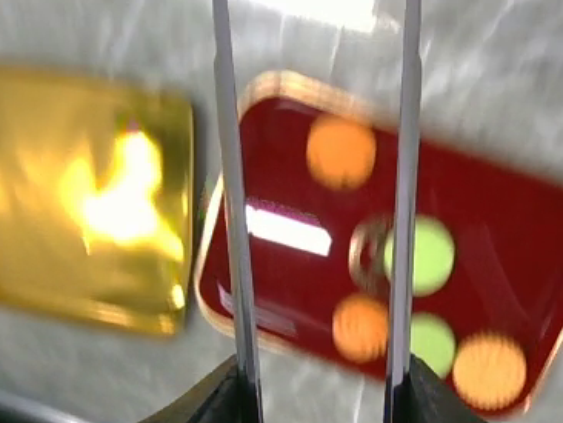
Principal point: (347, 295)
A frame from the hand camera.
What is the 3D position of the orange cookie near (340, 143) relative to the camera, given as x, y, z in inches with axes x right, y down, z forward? [-0.2, -3.7, 14.9]
